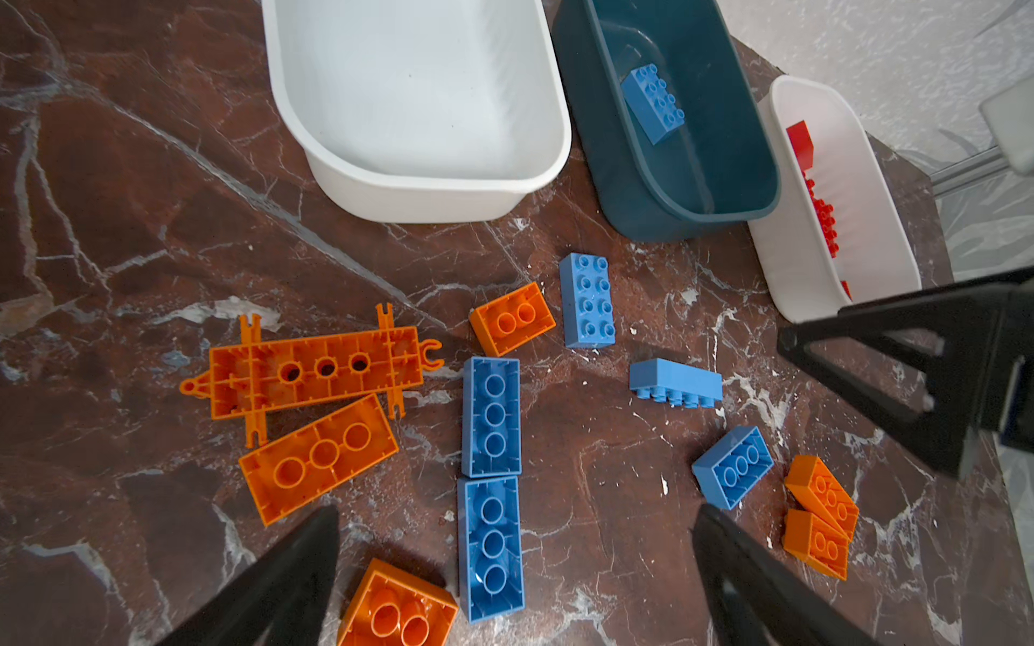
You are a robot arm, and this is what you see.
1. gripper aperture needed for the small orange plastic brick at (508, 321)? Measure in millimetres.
Around 32 millimetres.
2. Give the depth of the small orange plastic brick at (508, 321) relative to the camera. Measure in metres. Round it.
Around 0.24 metres.
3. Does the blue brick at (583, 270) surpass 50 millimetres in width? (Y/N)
N.
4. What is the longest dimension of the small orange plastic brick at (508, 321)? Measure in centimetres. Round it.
Around 5 centimetres.
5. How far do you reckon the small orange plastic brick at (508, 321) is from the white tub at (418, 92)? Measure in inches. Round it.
Around 7 inches.
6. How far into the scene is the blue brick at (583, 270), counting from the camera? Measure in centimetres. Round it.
Around 27 centimetres.
